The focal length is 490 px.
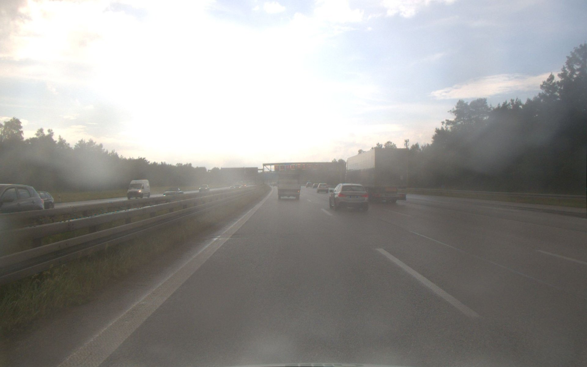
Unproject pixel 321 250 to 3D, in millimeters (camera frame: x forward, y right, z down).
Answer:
(10401, 481, 1408)

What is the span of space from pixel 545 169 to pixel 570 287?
190 feet

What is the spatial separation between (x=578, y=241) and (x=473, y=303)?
834 centimetres

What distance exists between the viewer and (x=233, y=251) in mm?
10461

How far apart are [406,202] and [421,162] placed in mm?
2964

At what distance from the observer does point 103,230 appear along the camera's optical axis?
8.26 metres

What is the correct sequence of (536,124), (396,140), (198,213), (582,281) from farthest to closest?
(536,124), (396,140), (198,213), (582,281)

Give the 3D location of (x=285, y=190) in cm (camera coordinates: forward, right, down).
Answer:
(4326, -112, 85)

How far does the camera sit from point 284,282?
7.24 metres

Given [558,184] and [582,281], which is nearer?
[582,281]

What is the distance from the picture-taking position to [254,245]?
11.3m

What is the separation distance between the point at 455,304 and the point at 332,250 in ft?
15.0

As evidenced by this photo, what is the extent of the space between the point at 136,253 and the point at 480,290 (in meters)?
5.82

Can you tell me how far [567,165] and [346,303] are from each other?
51.6 m

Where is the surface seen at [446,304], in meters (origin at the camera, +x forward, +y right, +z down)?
(6.05, 1.82, 1.45)

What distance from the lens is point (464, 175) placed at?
214 feet

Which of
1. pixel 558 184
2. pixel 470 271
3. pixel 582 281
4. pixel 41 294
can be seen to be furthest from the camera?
pixel 558 184

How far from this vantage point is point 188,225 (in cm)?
1377

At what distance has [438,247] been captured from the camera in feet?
36.3

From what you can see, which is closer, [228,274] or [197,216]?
[228,274]

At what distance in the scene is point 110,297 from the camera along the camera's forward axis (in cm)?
627

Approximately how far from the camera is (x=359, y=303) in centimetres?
600

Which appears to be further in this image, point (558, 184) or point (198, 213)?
point (558, 184)
